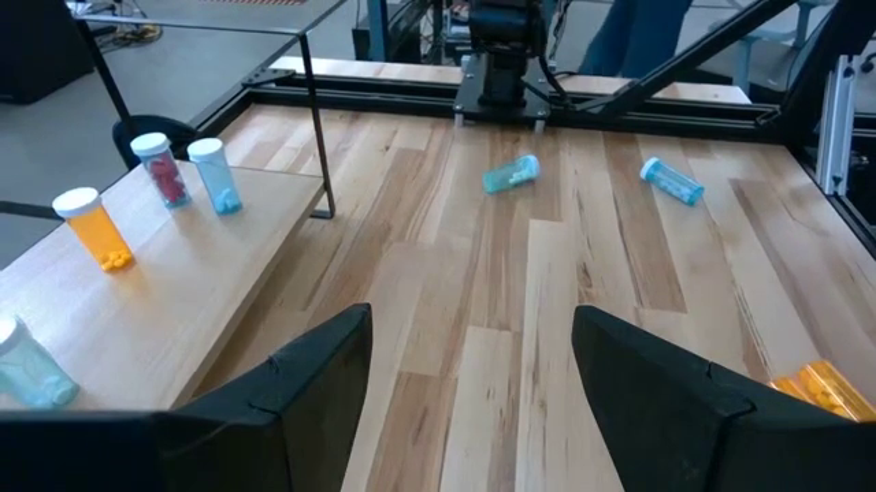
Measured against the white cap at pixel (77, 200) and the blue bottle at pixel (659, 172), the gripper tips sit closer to the white cap.
